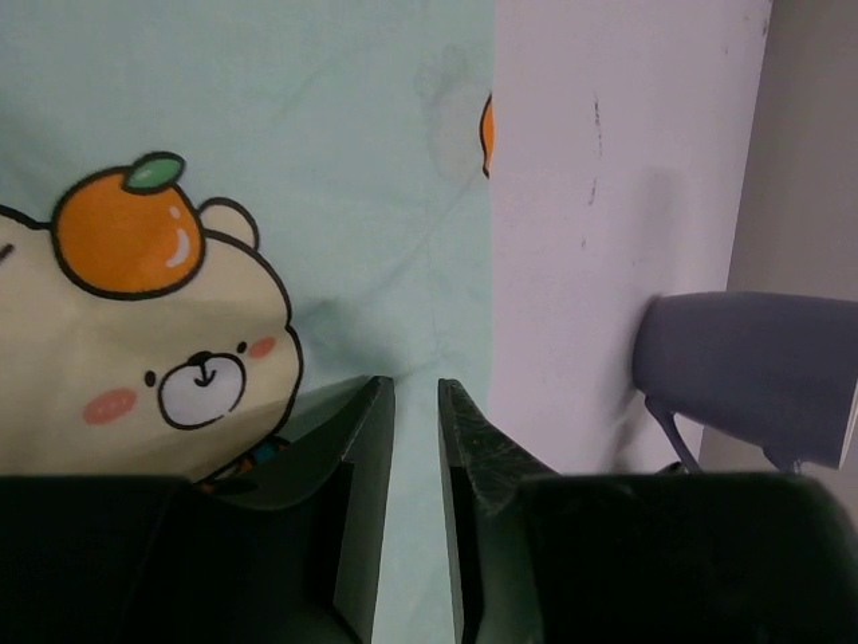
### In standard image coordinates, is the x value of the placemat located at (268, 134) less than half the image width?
yes

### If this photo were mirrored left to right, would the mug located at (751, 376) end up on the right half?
no

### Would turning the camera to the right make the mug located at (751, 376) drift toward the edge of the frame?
no

